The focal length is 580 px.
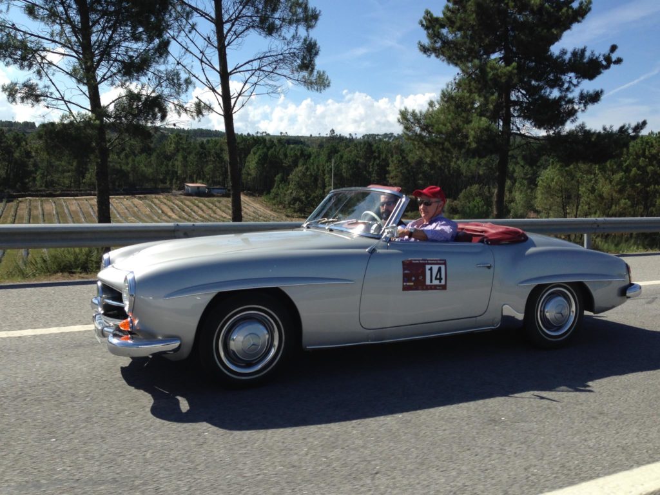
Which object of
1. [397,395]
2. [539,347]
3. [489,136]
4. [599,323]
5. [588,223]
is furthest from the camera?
[489,136]

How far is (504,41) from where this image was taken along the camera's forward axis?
928 inches

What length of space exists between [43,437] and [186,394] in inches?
34.9

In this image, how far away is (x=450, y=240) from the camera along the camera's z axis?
4.60 metres

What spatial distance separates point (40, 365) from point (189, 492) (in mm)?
2182

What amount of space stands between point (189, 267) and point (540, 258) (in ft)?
9.28

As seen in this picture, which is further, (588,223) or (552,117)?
(552,117)

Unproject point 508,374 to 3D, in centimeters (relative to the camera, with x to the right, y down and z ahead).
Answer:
(129, 91, 419)

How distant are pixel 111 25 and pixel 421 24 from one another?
46.9ft

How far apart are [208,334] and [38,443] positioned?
1.08 metres

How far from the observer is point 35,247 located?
7.86m

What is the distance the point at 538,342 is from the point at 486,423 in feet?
5.55

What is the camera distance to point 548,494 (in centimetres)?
252

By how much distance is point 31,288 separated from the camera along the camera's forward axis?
7066 mm

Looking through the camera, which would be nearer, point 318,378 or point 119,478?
point 119,478

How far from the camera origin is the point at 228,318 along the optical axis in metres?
3.66

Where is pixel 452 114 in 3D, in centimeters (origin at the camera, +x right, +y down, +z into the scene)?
(499, -540, 2358)

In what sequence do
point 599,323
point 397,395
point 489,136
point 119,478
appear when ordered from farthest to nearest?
point 489,136
point 599,323
point 397,395
point 119,478

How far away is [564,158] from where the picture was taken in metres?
24.0

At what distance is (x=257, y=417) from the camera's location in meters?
3.35

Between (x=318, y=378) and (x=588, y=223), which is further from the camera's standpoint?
(x=588, y=223)

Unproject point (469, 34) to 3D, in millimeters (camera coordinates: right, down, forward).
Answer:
(5689, -8685, 23672)

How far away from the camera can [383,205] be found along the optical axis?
4.59 m
